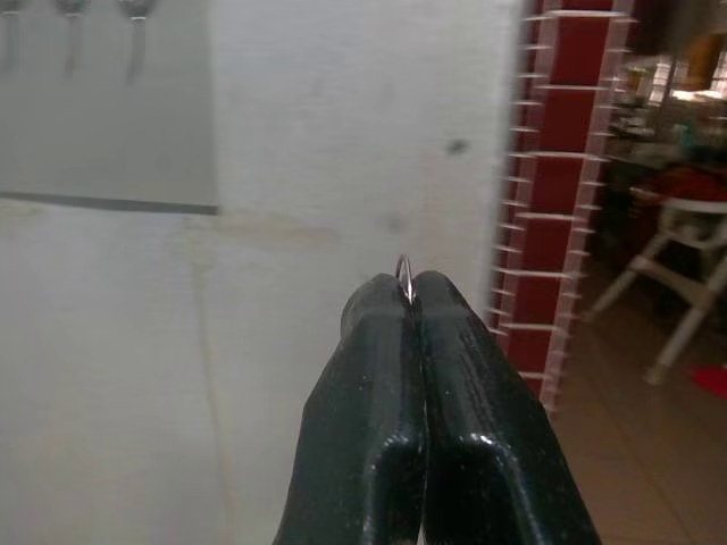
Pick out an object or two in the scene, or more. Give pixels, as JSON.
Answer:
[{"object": "thin metal ring", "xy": [403, 276]}]

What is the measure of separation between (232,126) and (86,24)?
14.4 cm

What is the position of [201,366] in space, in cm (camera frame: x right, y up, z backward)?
(-17.8, -10.7, -50.6)

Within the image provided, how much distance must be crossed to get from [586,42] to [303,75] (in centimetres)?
21.5

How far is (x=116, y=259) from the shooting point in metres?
0.47

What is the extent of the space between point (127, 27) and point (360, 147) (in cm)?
21.6

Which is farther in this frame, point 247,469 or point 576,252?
point 247,469

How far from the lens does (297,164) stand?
404mm

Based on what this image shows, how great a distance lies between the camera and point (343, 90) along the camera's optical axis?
0.38m

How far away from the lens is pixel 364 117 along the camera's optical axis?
38.1cm

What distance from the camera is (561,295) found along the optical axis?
1.317 feet

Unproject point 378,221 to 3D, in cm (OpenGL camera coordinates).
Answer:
(1.4, 4.2, -41.3)

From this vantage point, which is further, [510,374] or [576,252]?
[576,252]

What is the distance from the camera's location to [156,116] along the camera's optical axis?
405mm

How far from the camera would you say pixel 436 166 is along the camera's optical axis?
15.21 inches

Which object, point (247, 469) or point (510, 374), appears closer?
point (510, 374)

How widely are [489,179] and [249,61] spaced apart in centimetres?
22.0

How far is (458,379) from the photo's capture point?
6.3cm
